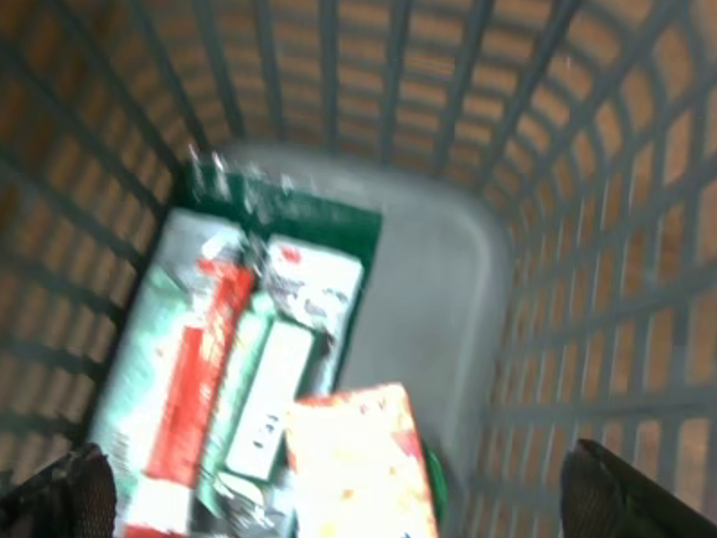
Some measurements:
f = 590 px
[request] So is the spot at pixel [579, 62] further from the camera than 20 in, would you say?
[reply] no
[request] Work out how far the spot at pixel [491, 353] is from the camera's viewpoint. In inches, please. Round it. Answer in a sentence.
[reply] Its depth is about 14 in.
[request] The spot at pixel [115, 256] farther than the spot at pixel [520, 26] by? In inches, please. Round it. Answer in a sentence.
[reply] Depth difference is 3 in.
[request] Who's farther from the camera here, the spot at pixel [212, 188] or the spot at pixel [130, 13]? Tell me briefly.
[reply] The spot at pixel [212, 188], by depth.
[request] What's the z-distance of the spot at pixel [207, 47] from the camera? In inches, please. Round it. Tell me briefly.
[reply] 12 in, roughly.
